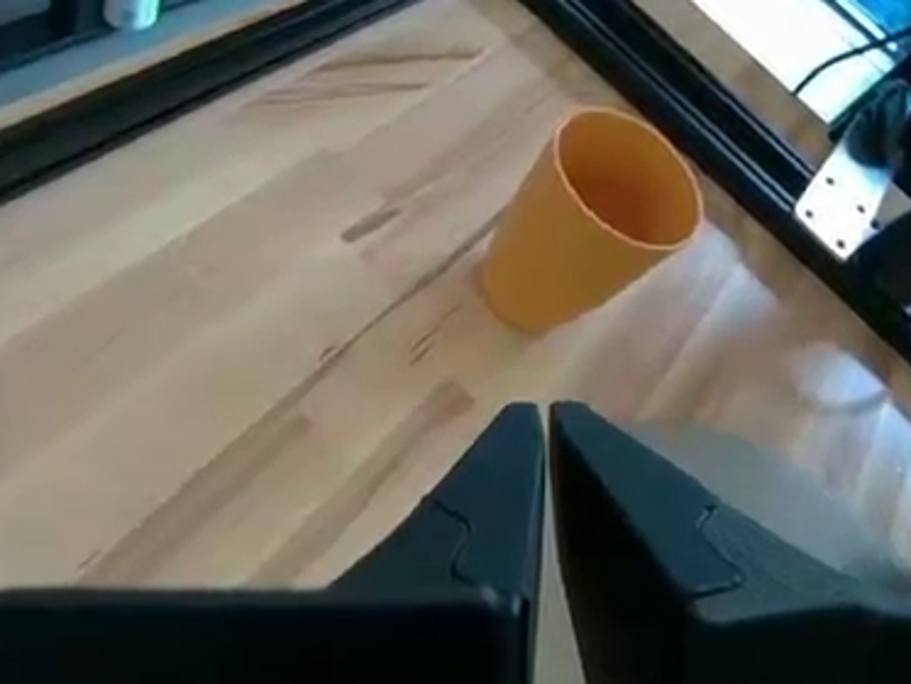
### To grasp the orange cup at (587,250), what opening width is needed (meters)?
Maybe 0.068 meters.

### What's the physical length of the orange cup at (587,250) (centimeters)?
It comes to about 11.4 centimeters.

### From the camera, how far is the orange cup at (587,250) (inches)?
Its depth is about 13.6 inches.

